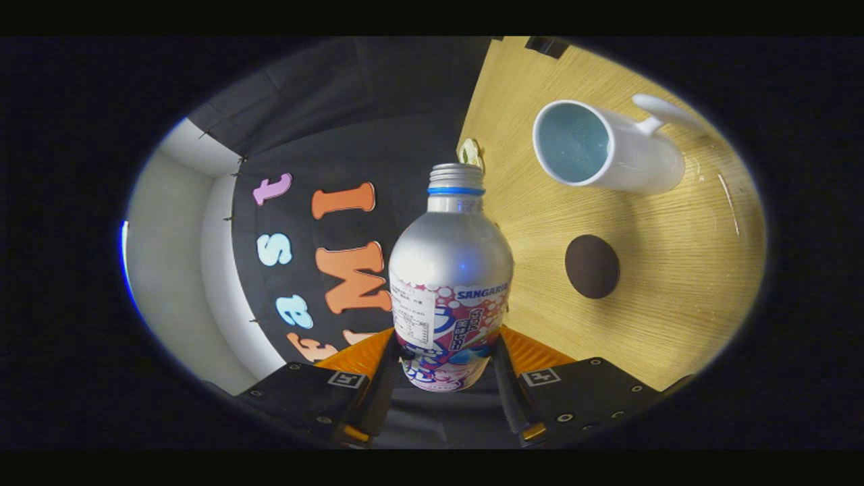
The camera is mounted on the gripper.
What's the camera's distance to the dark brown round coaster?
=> It's roughly 7.3 inches from the lens.
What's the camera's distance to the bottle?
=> It's roughly 3.7 inches from the lens.
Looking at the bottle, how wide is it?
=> Roughly 2.4 inches.
